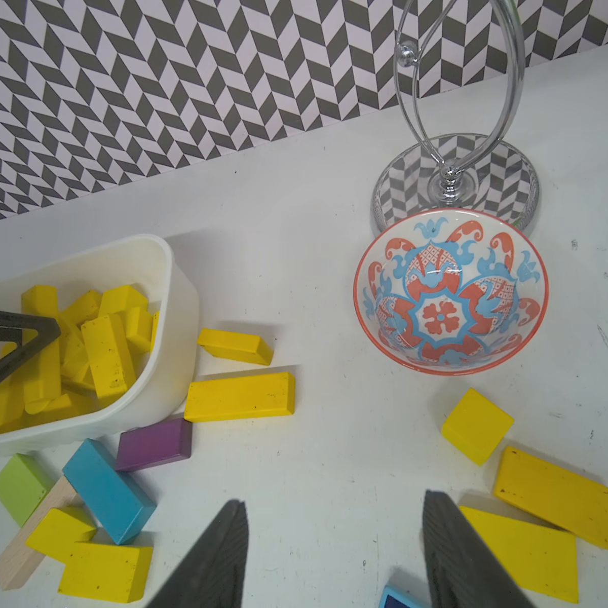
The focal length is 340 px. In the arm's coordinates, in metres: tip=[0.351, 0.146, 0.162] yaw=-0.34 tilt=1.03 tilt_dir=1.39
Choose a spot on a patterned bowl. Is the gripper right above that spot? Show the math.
Patterned bowl: at (452, 289)
Spot straight below the gripper: (379, 527)
Error right in the picture ≈ 0.074 m
Error up in the picture ≈ 0.154 m
Picture right, in the arm's axes = (cos(yaw), sin(yaw)) = (cos(-0.34), sin(-0.34)) = (0.943, -0.333)
Picture up, in the arm's axes = (-sin(yaw), cos(yaw)) = (0.333, 0.943)
Move = error right × picture right + error up × picture up = 0.074 × (0.943, -0.333) + 0.154 × (0.333, 0.943) = (0.121, 0.121) m
New position = tip + move = (0.351, 0.146) + (0.121, 0.121) = (0.472, 0.267) m
Length of the move = √(0.121² + 0.121²) = 0.171 m
Lined up (within 0.02 m)? 0.171 ≥ 0.02, so no
